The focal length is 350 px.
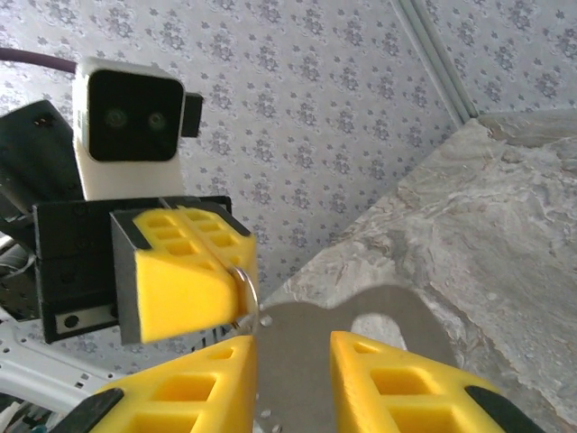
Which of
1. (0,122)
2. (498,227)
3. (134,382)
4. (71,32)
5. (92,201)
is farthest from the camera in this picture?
(71,32)

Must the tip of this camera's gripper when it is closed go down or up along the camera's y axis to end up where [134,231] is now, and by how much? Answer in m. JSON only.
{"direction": "up", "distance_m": 0.030}

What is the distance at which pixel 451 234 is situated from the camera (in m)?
0.523

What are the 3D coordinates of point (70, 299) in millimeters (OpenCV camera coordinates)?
(-101, 38, 161)

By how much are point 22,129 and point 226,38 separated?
0.525 m

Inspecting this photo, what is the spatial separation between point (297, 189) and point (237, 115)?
0.194 metres

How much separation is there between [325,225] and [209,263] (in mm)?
664

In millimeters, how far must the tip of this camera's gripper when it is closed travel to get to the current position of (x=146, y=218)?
89

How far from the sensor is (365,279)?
22.48 inches

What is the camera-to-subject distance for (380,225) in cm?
66.1

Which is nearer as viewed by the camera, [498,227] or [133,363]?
[498,227]

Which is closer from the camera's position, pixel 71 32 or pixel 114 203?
pixel 114 203

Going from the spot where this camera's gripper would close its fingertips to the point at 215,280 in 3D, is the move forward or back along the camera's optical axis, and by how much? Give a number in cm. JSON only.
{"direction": "forward", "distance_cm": 2.6}

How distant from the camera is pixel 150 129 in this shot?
6.52 inches

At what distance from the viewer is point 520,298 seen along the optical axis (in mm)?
378

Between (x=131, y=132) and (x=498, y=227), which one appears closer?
(x=131, y=132)

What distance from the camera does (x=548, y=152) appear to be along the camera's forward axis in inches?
20.54

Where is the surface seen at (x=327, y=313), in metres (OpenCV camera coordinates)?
(0.061, 0.155, 0.565)

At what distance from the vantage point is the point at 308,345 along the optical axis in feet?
1.756

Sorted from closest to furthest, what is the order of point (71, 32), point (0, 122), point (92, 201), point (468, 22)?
point (92, 201)
point (0, 122)
point (71, 32)
point (468, 22)

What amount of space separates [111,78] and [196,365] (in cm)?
12.6

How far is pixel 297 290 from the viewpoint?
67.3 cm

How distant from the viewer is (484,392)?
0.062 meters

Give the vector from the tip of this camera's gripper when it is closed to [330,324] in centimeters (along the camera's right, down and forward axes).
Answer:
(6.2, 13.0, 44.8)

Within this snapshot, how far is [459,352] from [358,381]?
0.372 metres

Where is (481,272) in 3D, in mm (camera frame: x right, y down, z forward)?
(240, 70, 436)

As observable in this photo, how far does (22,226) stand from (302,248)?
0.590 meters
